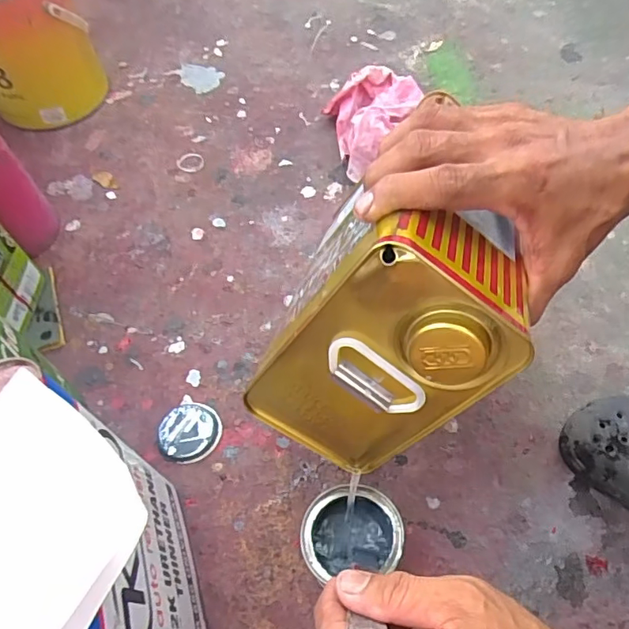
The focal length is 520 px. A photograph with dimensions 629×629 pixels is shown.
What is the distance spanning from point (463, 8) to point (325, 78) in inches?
11.64

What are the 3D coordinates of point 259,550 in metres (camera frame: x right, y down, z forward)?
(-0.049, 0.213, 0.452)

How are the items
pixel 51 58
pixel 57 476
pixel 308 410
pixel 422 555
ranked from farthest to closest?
pixel 51 58 → pixel 422 555 → pixel 308 410 → pixel 57 476

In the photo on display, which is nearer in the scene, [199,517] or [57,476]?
[57,476]

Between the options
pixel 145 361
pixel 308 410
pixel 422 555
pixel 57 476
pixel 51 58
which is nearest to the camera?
pixel 57 476

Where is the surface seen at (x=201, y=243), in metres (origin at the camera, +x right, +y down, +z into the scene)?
(-0.137, -0.084, 0.671)

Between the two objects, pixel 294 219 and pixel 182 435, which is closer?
pixel 182 435

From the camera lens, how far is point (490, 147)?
0.28 meters

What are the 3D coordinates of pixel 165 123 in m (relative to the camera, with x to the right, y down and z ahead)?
(-0.212, -0.273, 0.811)

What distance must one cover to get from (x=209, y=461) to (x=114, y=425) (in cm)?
11.1

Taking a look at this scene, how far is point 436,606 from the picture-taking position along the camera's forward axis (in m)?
0.23

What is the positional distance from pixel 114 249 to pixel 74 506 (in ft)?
1.60

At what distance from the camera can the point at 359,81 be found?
743 millimetres

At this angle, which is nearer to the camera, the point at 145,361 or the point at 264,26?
the point at 145,361

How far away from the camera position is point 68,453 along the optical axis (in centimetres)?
25.5

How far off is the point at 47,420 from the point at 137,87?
2.421 feet

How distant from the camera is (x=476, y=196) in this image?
10.47 inches

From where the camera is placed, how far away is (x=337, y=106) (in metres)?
0.77

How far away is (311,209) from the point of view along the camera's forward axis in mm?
686

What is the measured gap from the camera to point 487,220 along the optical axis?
0.957ft

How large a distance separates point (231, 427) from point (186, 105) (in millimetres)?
535

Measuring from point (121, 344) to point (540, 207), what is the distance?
472mm

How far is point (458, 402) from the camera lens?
0.953ft
